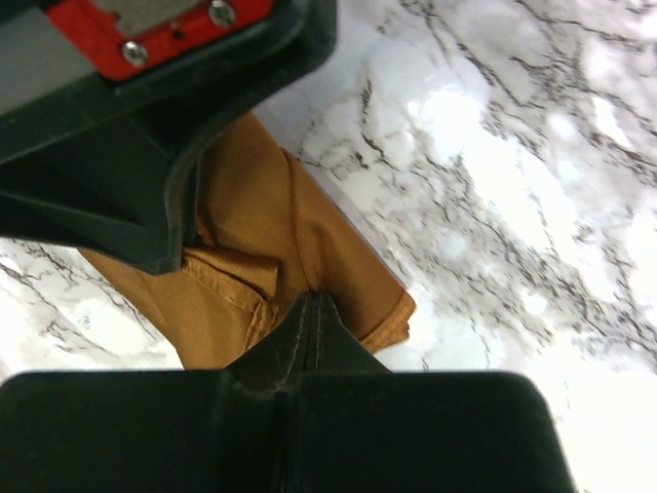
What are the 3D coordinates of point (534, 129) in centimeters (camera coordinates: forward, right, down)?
(13.2, 6.7, -3.9)

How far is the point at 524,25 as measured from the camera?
4.74 inches

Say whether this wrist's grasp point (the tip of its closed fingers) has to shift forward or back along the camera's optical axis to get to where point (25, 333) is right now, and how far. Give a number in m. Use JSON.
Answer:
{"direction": "forward", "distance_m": 0.039}

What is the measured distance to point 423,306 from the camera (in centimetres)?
16.2

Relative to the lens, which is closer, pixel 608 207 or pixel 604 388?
pixel 608 207

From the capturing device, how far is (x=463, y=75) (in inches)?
5.01

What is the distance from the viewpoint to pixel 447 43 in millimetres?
124

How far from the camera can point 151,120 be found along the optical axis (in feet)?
0.224

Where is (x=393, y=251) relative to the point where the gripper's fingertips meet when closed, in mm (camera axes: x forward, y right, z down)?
(4, 30, -19)

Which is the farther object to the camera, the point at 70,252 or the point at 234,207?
the point at 70,252

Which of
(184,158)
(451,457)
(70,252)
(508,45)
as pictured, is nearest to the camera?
(451,457)

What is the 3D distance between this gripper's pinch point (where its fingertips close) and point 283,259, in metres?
0.019

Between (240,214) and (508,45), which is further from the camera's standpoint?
(240,214)

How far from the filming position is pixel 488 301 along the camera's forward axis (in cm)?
15.8

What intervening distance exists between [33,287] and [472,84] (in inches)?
7.75

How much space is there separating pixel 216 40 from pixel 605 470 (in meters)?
0.239

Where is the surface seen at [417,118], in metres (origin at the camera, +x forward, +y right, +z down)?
(0.134, 0.029, -0.043)

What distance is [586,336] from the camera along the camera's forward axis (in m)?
0.160

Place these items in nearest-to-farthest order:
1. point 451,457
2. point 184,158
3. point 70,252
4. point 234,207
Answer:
point 451,457 < point 184,158 < point 234,207 < point 70,252

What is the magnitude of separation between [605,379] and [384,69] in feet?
0.504

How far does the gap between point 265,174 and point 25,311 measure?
137 millimetres

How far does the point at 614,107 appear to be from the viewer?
0.415 feet

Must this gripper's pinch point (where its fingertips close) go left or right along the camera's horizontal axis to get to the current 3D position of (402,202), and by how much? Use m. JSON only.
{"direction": "right", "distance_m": 0.032}

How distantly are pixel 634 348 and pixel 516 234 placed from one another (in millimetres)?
72

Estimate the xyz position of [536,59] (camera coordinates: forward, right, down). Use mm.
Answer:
(124, 64, -59)

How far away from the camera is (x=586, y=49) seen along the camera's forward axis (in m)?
0.121

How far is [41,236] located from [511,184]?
146 mm
